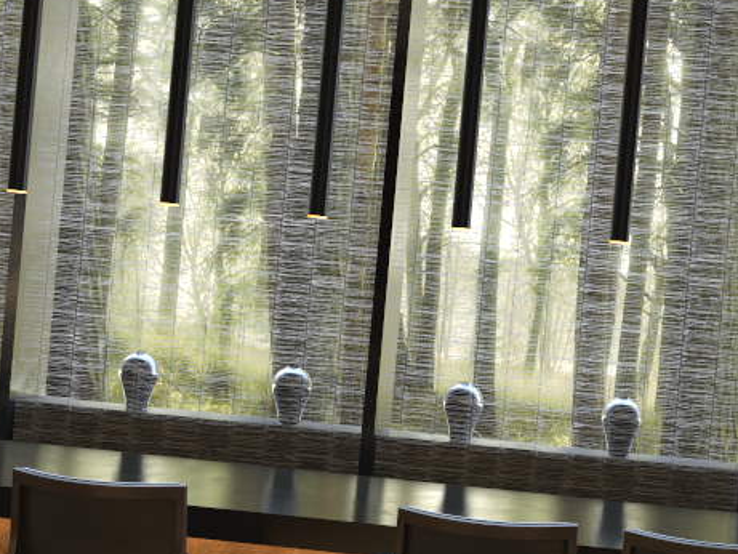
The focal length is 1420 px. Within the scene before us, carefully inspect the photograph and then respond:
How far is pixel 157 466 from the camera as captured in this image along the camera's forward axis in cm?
495

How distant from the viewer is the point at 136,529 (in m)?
3.74

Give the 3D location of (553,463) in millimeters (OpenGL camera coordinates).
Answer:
(727, -738, -5549)

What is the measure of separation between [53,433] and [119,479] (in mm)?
1465

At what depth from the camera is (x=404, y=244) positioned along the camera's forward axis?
5919mm

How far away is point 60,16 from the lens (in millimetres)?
5993

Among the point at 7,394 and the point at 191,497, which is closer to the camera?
the point at 191,497

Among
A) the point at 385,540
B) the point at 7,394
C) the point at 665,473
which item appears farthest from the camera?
the point at 7,394

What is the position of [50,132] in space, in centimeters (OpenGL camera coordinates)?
(-128, 59, -598)

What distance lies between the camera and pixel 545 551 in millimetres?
3519

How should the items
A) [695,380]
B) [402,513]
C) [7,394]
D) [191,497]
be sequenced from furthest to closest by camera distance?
[695,380], [7,394], [191,497], [402,513]

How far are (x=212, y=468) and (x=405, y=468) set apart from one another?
0.96 m

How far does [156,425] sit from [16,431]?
1.92 feet

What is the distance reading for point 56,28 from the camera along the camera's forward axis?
6.08 m

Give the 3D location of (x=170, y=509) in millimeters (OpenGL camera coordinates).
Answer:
(-507, -602, -3727)

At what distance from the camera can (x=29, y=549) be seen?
3827mm

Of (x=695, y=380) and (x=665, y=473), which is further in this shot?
(x=695, y=380)

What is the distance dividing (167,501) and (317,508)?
0.67 m

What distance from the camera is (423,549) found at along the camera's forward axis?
11.8ft

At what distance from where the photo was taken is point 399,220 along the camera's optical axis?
5689 mm

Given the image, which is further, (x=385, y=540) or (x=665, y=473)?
(x=665, y=473)

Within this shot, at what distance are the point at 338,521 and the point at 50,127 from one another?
107 inches

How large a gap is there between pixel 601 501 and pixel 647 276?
1040 millimetres
